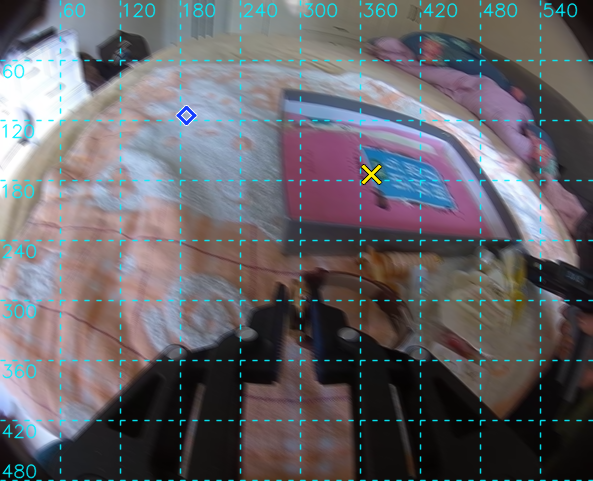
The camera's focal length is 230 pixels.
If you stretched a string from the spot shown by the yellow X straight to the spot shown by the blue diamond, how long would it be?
254 mm
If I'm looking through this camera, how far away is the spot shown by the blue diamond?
258 mm
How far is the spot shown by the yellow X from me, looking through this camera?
230 mm
